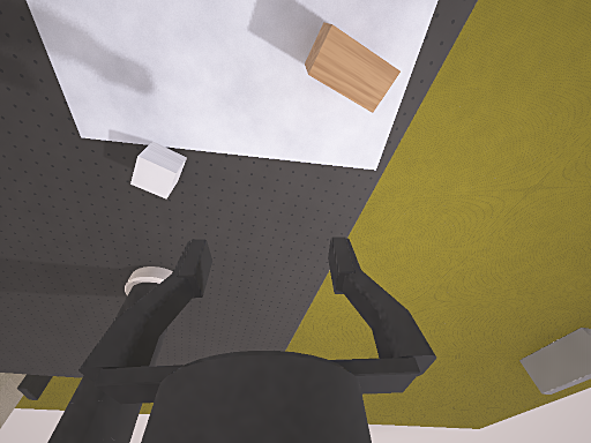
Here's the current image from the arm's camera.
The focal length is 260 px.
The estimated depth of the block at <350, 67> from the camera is 7.4 inches.
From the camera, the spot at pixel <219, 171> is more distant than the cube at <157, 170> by 1.8 inches.
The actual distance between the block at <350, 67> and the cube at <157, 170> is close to 7.8 inches.
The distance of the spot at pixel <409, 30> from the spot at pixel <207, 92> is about 7.3 inches.
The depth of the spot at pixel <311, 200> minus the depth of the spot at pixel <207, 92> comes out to 3.3 inches.
